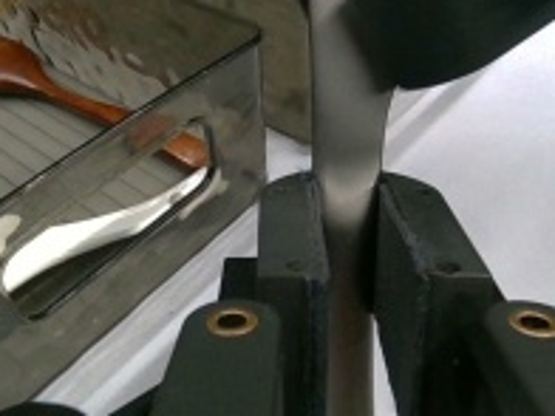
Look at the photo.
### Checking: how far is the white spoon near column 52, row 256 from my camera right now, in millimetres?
231 mm.

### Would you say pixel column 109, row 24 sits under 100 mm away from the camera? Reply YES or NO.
NO.

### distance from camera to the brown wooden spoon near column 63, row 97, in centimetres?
30.5 cm.

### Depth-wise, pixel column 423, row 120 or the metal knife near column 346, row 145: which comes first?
The metal knife near column 346, row 145.

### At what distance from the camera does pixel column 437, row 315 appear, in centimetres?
7.4 cm.

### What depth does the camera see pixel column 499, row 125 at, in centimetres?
29.2 cm.

